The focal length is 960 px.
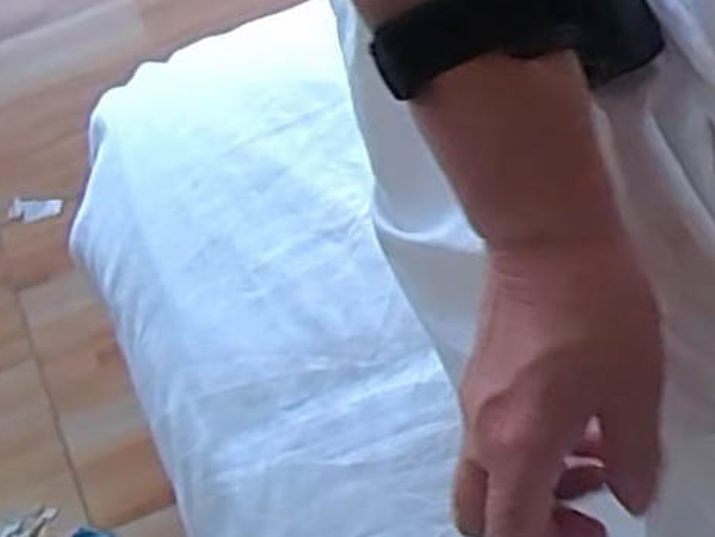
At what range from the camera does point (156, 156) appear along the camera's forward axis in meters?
0.590

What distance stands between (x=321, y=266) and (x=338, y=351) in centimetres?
4.8

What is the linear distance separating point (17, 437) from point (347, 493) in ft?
2.349

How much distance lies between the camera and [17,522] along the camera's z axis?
1.082 m

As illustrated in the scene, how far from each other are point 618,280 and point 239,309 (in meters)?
0.262

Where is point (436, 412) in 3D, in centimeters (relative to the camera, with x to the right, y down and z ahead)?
(4.3, 7.6, 49.5)

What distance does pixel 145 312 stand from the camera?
567 millimetres

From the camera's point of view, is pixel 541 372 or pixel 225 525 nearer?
pixel 541 372

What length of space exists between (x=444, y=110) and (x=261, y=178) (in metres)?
0.254

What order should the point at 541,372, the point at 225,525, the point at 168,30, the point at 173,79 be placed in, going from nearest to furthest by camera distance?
the point at 541,372
the point at 225,525
the point at 173,79
the point at 168,30

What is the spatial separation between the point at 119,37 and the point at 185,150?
0.756 metres

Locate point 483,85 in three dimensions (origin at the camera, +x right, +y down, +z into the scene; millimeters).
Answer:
(41, -57, 309)

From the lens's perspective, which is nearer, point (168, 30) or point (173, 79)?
point (173, 79)

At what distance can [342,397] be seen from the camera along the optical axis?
1.669 ft

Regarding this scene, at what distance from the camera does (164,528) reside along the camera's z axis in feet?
3.464

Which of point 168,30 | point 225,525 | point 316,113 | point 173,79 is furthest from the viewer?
point 168,30

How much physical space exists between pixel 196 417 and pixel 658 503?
0.259 meters

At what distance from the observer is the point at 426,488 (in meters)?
0.485

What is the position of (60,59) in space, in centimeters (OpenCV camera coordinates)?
(-35.5, -25.1, 128.1)

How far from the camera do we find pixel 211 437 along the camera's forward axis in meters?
0.518

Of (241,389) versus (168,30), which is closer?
(241,389)

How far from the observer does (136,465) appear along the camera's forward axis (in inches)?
43.07

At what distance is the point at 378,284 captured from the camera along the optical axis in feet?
1.722
